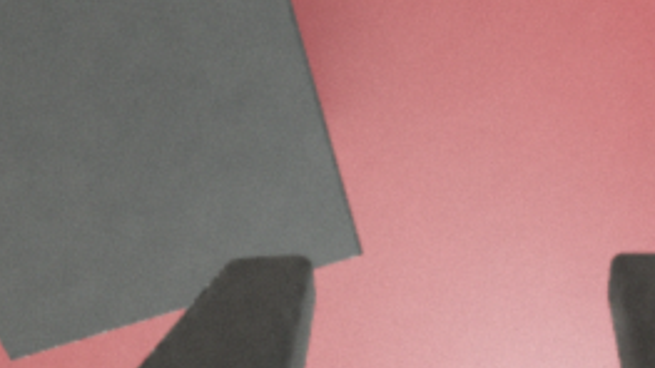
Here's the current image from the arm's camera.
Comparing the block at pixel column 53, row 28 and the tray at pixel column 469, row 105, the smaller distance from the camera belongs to the block.
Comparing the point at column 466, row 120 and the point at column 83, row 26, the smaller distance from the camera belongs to the point at column 83, row 26.
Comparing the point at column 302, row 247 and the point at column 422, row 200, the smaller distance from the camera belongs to the point at column 302, row 247.
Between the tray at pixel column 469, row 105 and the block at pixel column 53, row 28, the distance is 2.5 in.
